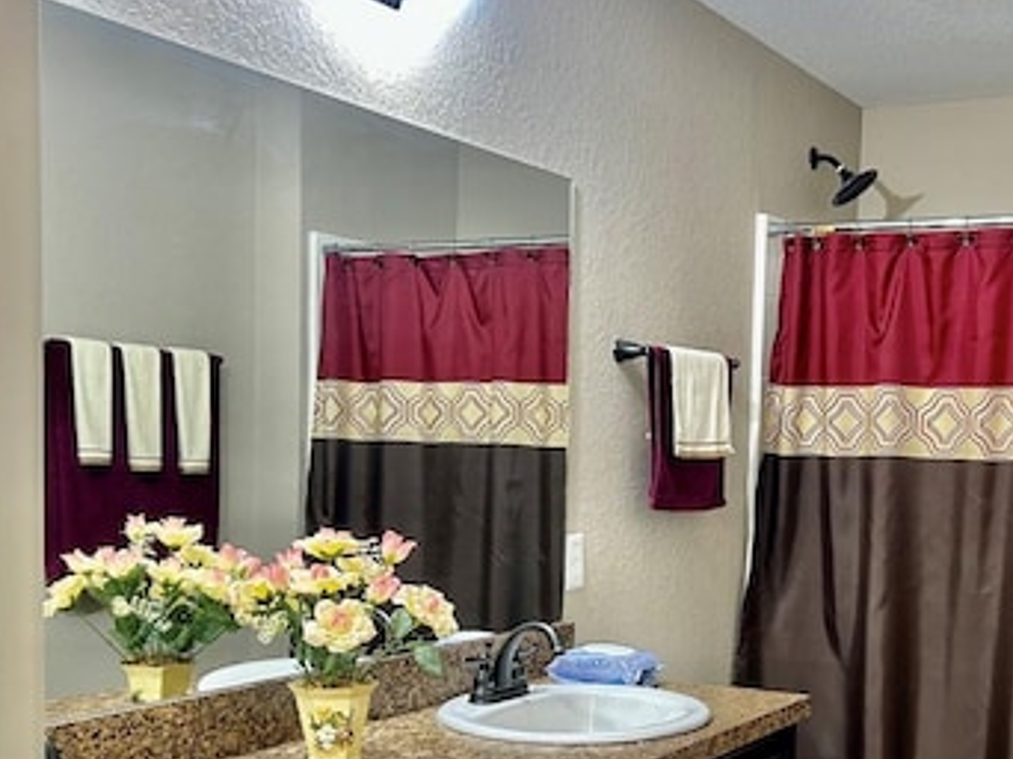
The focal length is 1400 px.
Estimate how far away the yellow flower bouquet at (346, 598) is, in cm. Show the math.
Edges: (235, 606), (454, 606)
Physical size ≈ 32.3 cm
Size in the image = 454 - 235 = 219 px
Distance from the camera = focal length * physical size / size in the image = 1400 * 32.3 / 219 = 206.5 cm
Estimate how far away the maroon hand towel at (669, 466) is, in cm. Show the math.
Edges: (676, 350), (676, 512)
Physical size ≈ 35.5 cm
Size in the image = 512 - 350 = 162 px
Distance from the camera = focal length * physical size / size in the image = 1400 * 35.5 / 162 = 306.8 cm
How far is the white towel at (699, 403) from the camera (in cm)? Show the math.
Edges: (698, 349), (704, 460)
Physical size ≈ 24.9 cm
Size in the image = sqrt((704 - 698)^2 + (460 - 349)^2) = 111 px
Distance from the camera = focal length * physical size / size in the image = 1400 * 24.9 / 111 = 314.1 cm
